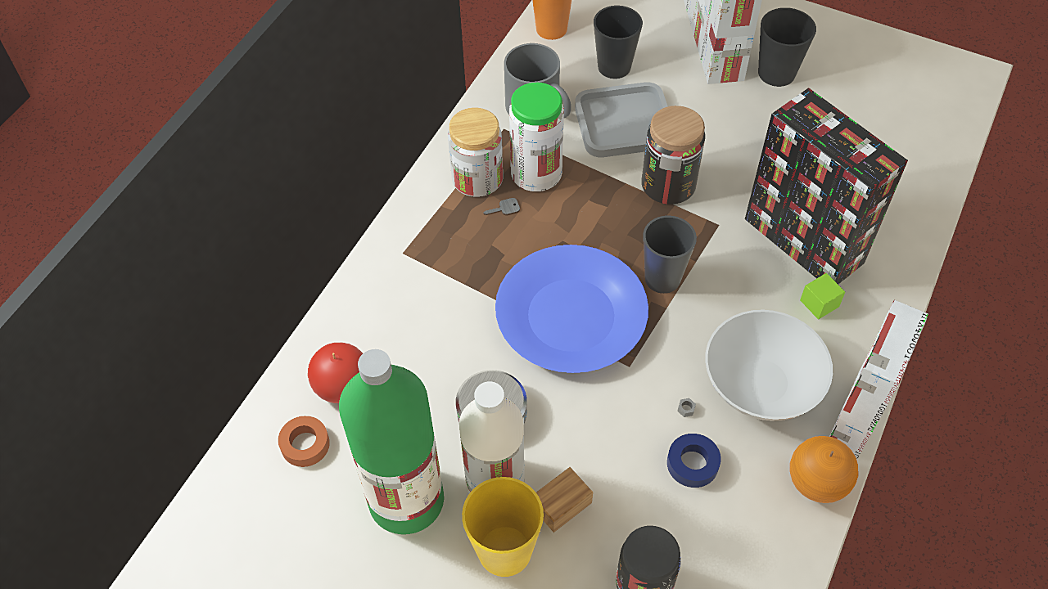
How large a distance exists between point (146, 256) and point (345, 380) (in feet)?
1.281

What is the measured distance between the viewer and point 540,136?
56.88 inches

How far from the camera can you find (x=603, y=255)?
1457 millimetres

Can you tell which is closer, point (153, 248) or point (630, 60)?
point (153, 248)

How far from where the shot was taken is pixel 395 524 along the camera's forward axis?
4.091ft

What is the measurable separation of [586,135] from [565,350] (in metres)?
0.350

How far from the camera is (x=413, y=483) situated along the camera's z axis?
3.834 ft

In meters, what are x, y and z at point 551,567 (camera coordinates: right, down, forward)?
(0.031, 0.305, 1.247)

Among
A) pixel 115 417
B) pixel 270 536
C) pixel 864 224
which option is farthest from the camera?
pixel 115 417

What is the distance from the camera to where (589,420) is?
134.9 cm

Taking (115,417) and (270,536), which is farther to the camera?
(115,417)

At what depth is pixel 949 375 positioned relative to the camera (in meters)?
2.434

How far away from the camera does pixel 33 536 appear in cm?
151.5

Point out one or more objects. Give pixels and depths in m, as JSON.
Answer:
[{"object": "jar", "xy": [673, 155], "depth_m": 1.442}]

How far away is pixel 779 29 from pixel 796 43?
0.112 feet

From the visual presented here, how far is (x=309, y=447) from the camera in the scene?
1.331m

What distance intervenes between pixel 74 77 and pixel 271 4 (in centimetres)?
56.0

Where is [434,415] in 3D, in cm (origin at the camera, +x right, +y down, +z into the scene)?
(-10.9, 14.6, 135.4)
